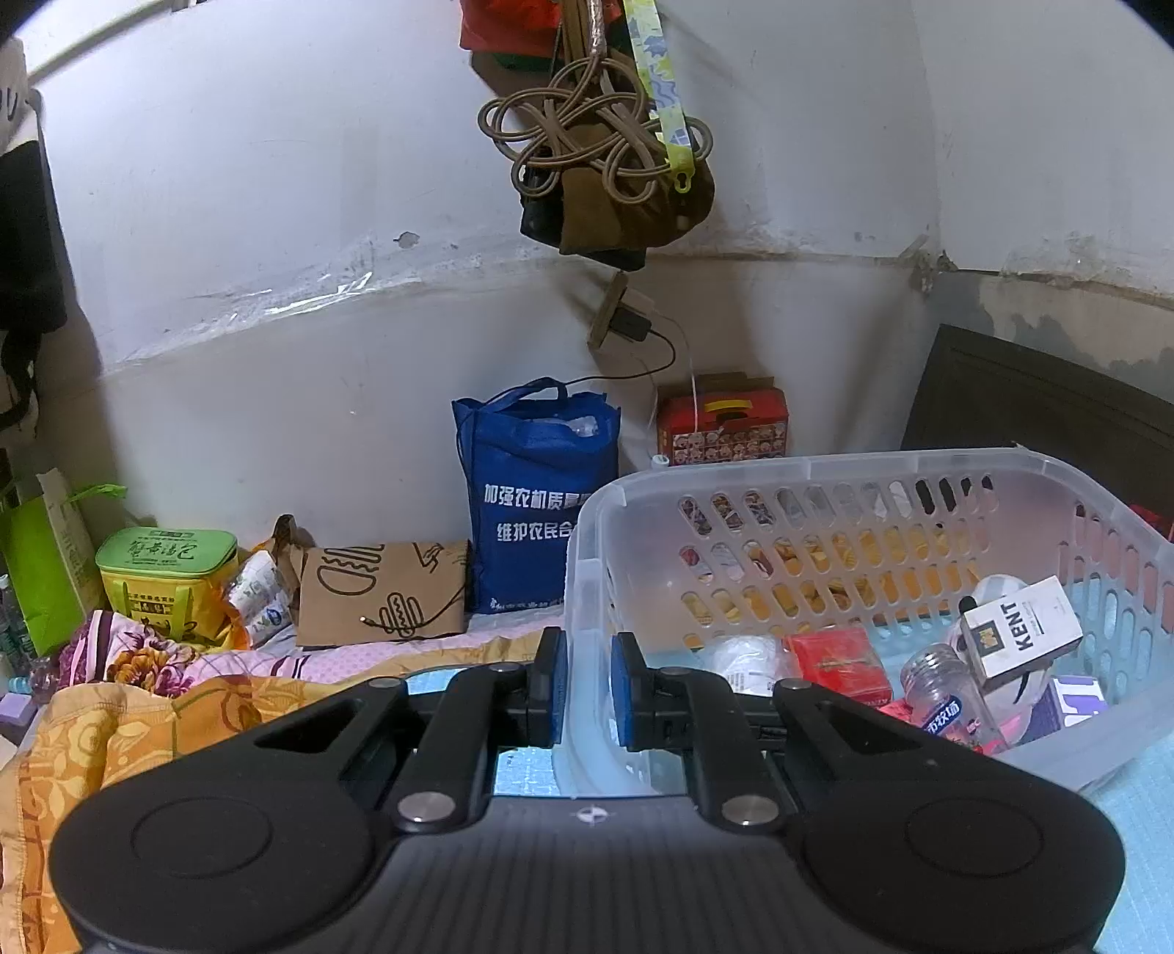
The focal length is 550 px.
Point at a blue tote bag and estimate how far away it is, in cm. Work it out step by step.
Location: (536, 507)
Opposite edges: (532, 381), (556, 604)
Apparent size = √((556 - 532)² + (604 - 381)²) = 224 px
Actual size ≈ 37.3 cm
Distance = focal length · actual size / apparent size = 550 · 37.3 / 224 = 91.6 cm
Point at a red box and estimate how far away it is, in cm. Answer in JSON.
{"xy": [841, 661], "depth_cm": 24.7}
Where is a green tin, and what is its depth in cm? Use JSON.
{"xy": [167, 566], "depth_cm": 72.3}
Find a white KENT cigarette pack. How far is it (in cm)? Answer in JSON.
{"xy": [1022, 635], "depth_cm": 18.7}
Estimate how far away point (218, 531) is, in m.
0.833
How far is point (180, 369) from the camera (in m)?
0.726
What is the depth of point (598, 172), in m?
0.595
